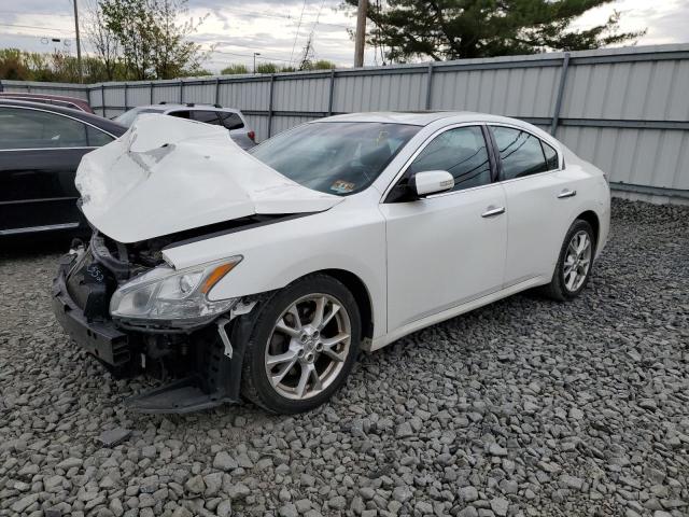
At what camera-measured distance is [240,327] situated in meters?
2.47

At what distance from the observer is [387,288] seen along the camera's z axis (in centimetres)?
302

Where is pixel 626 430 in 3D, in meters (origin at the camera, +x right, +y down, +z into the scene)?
(1.46, 0.89, 2.82)

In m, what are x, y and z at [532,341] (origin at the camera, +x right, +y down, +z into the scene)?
(1.33, 0.59, 3.86)

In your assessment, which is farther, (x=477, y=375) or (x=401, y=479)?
(x=477, y=375)

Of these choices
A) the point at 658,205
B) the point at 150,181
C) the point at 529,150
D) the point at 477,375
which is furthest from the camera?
the point at 658,205

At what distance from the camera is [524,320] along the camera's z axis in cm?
424

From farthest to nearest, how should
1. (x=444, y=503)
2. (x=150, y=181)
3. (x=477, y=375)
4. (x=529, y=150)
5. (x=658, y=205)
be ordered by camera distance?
(x=658, y=205)
(x=529, y=150)
(x=477, y=375)
(x=150, y=181)
(x=444, y=503)

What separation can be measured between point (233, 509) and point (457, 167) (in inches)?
95.0

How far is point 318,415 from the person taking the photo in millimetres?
2855

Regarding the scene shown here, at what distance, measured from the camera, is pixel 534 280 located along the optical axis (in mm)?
4191

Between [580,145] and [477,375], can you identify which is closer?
[477,375]

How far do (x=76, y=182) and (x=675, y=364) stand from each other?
4033 mm

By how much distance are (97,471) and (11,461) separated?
1.33 ft

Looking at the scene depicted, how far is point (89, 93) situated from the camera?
2517 cm

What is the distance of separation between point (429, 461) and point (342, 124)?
2335mm

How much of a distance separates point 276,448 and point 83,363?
149 centimetres

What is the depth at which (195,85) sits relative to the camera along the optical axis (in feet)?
59.9

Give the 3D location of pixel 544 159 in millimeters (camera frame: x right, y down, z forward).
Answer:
(1581, -780, 4297)

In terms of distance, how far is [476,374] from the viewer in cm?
336

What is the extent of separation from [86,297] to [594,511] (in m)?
2.48

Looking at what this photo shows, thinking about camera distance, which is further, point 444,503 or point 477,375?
point 477,375

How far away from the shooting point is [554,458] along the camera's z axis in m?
2.59
